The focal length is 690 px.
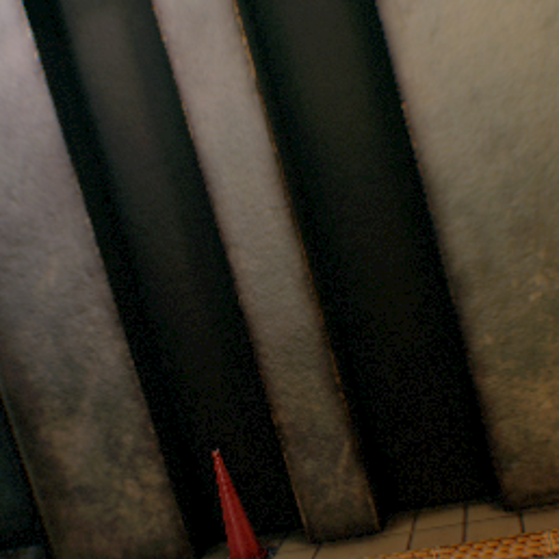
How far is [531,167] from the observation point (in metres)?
4.25

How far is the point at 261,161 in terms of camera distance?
15.4 feet

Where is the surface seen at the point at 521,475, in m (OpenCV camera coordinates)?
(1.54, 1.27, 4.31)

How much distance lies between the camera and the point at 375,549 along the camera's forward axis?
4282mm

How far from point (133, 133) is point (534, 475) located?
3.68m

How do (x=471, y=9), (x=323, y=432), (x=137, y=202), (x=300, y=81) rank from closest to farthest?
(x=471, y=9) → (x=323, y=432) → (x=300, y=81) → (x=137, y=202)

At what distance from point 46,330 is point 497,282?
3.22 meters

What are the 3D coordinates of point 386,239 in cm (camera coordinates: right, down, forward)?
(73, -24, 484)

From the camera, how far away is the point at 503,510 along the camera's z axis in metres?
4.34

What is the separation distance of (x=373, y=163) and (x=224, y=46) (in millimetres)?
1219

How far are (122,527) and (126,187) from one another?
259cm

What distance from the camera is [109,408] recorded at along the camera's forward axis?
507 cm

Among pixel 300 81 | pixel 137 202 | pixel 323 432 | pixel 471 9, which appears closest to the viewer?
pixel 471 9

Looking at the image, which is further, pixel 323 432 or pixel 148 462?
pixel 148 462

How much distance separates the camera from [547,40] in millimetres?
4219

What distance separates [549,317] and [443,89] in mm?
1501

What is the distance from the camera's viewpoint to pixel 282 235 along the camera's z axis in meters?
4.66

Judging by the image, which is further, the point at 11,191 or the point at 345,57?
the point at 11,191

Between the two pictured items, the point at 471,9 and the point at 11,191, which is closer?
the point at 471,9

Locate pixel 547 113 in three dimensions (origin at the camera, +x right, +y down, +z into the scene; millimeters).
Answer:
(1537, -915, 4226)

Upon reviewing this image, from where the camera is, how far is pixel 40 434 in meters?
5.25

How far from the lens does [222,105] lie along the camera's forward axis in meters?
4.73

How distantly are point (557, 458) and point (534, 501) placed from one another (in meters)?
0.32
